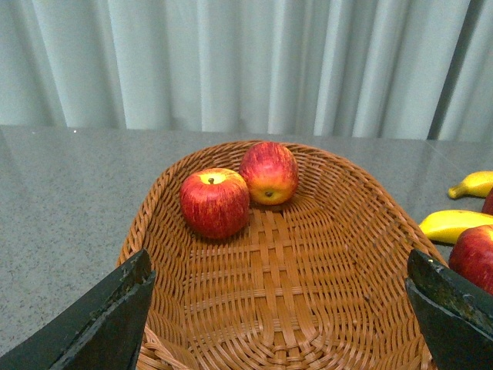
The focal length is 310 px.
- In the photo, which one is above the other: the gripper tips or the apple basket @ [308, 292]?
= The gripper tips
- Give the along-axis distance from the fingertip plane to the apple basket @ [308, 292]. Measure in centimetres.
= 10.8
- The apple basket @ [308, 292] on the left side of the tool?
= No
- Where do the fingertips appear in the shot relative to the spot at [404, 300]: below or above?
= Above
